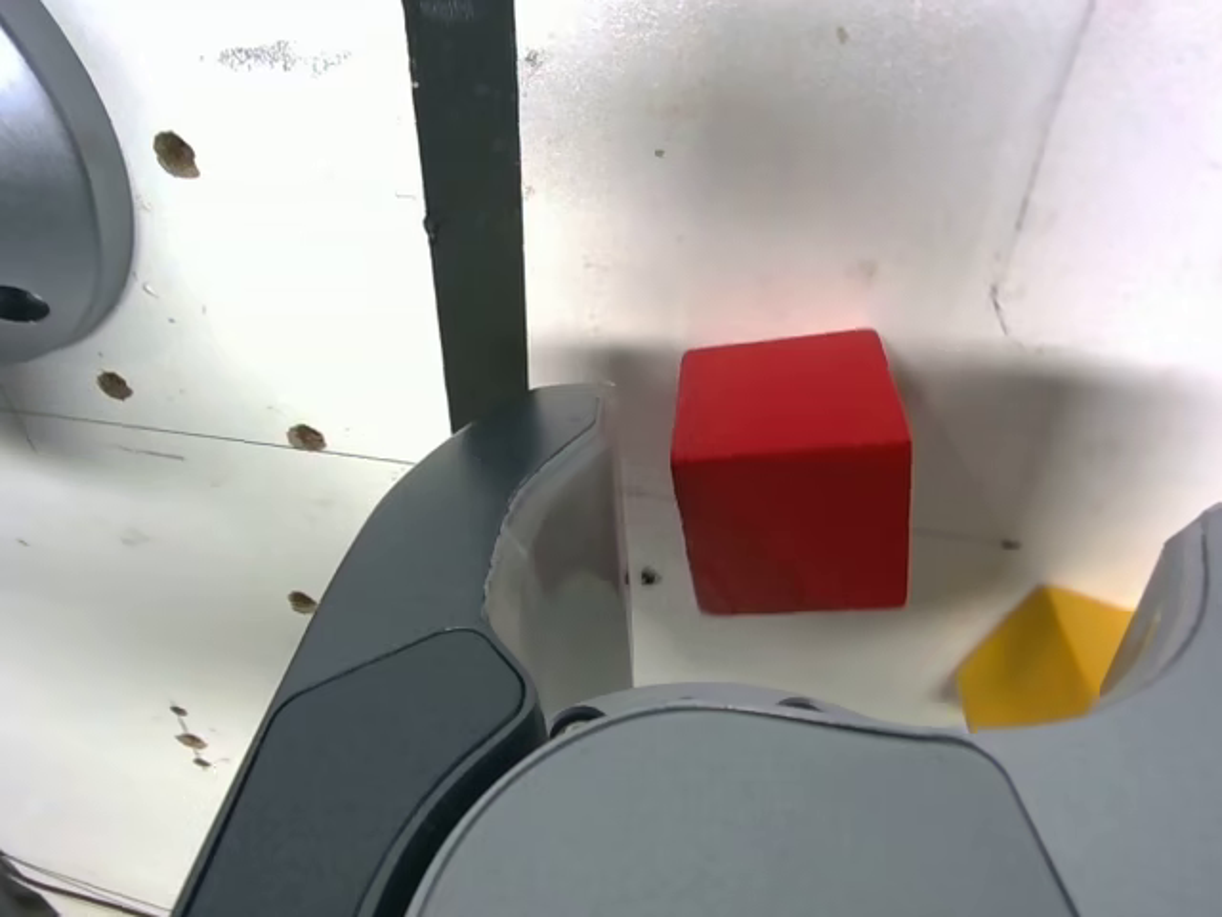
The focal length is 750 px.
- A sideways reach starts at the red cube @ [791, 444] and ends at the yellow cube @ [1037, 669]. Which image direction is that, right or left?
- Right
- Pick the item nearer the photo's left edge: the yellow cube @ [1037, 669] or the red cube @ [791, 444]?
- The red cube
- Printing this photo line by line beginning at the top, would the yellow cube @ [1037, 669] start printing earlier than the red cube @ [791, 444]?
- No
